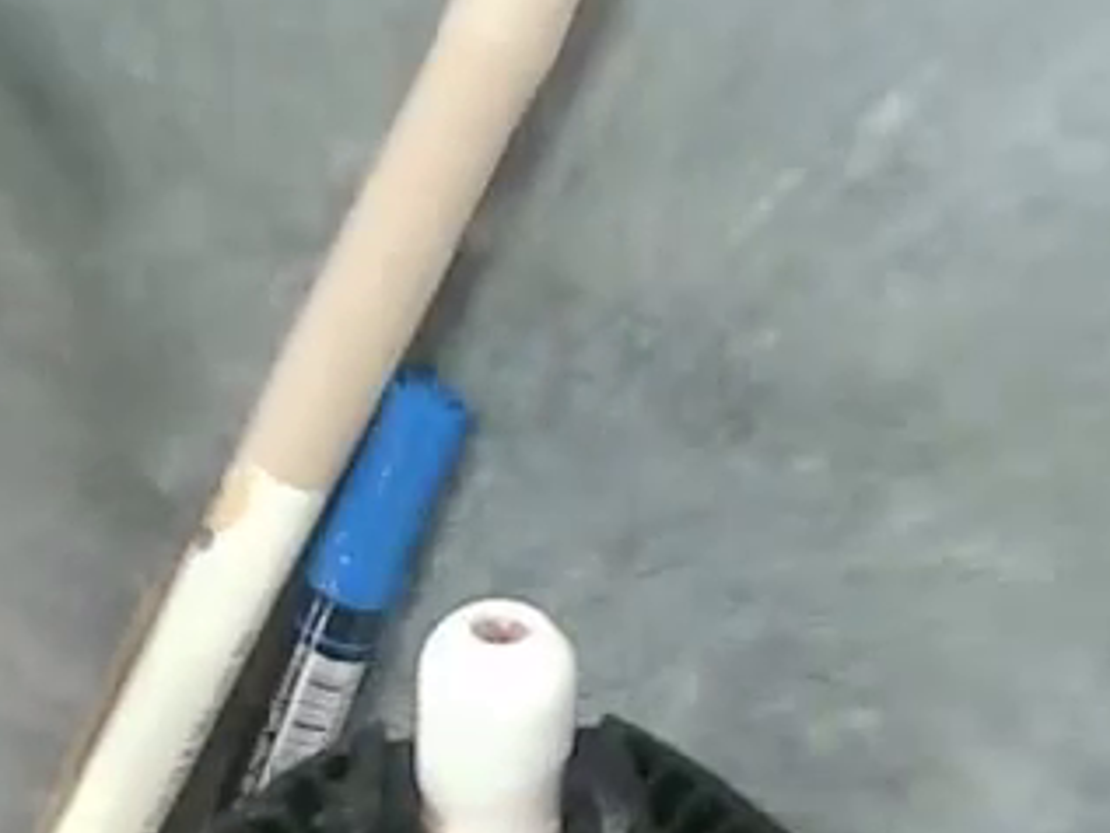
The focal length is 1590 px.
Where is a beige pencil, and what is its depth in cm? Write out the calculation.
Pixel: (502, 36)
Opposite edges: (259, 397), (350, 442)
Apparent span = √((350 - 259)² + (442 - 397)²) = 102 px
Real span ≈ 1.1 cm
Distance from the camera = focal length · real span / apparent span = 1590 · 1.1 / 102 = 17.1 cm
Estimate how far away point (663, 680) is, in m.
0.18
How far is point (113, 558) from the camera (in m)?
0.18
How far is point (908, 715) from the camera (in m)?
0.18
